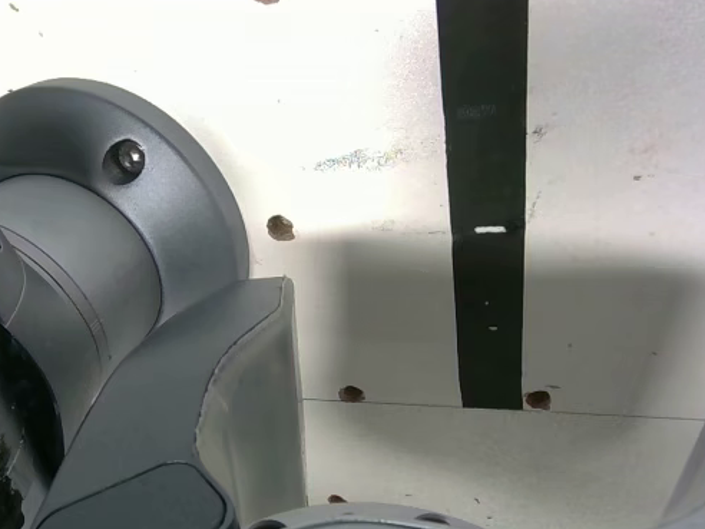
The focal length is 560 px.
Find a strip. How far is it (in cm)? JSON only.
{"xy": [489, 205], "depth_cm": 15.5}
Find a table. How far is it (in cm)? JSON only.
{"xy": [635, 178], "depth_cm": 14.0}
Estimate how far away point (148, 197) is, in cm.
16.4
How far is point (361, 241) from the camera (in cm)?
17.3
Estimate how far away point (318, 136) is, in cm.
15.7
